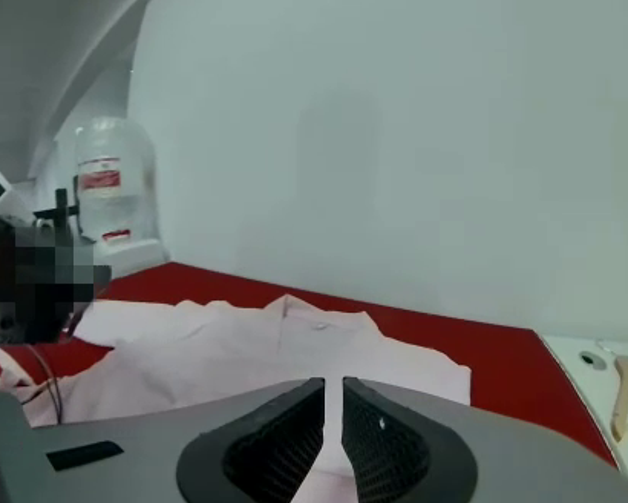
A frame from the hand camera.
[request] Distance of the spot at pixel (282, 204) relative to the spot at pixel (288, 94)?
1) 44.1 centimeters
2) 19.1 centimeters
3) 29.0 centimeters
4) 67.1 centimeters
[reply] 3)
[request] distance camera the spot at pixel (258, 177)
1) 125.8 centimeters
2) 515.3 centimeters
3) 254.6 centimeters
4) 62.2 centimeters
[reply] 4)
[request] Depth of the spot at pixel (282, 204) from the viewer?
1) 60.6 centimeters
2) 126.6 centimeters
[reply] 1)
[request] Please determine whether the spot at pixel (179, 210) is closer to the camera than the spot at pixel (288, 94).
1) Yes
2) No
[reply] 2)
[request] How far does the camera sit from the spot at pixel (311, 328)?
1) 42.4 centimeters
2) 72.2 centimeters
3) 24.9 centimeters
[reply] 1)
